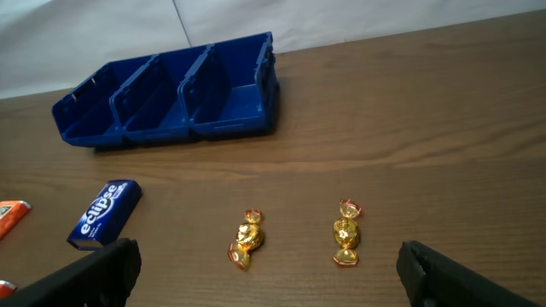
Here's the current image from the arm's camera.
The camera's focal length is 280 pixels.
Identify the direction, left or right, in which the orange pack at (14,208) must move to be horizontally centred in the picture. Right
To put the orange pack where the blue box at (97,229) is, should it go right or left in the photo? Right
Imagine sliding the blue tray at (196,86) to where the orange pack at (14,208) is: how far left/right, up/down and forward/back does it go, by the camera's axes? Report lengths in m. 0.218 m to the left, 0.156 m down, 0.027 m back
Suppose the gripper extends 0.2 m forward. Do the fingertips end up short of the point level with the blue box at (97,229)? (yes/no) No
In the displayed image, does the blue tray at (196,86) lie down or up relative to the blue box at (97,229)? Up
